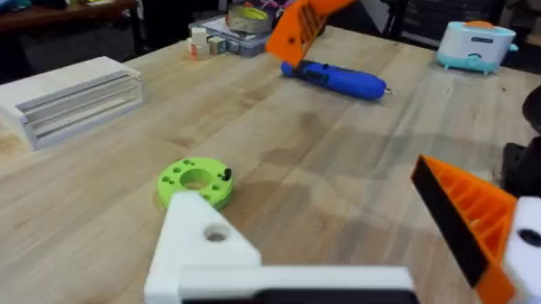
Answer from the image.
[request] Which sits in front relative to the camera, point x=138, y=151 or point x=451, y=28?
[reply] point x=138, y=151
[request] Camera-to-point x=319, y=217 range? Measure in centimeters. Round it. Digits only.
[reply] 38
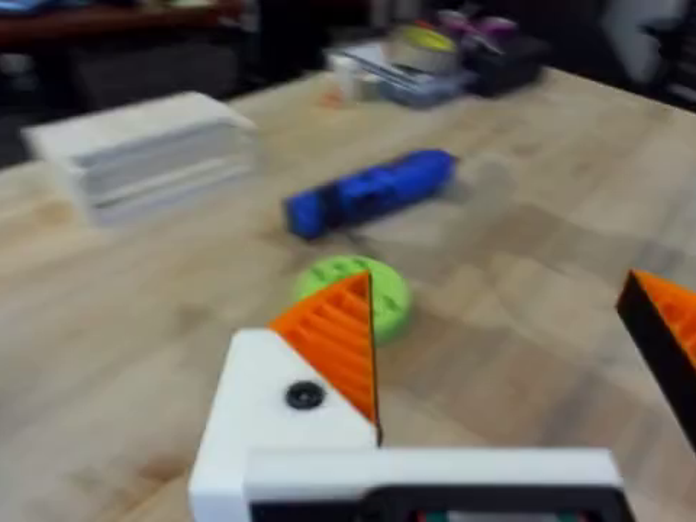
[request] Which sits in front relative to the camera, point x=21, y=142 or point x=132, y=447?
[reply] point x=132, y=447
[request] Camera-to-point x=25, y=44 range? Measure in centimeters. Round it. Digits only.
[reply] 125
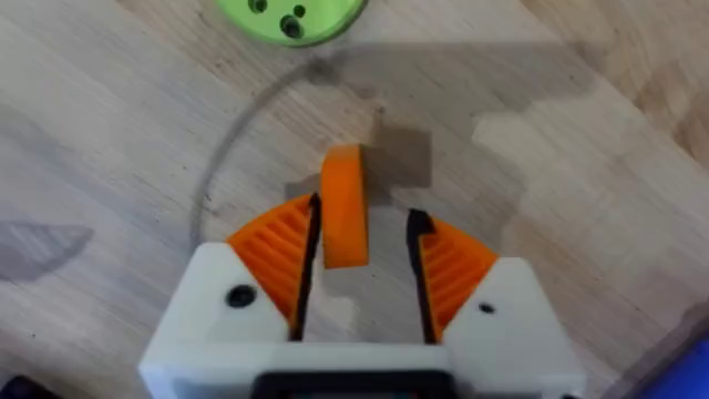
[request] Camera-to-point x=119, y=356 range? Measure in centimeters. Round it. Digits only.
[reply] 29
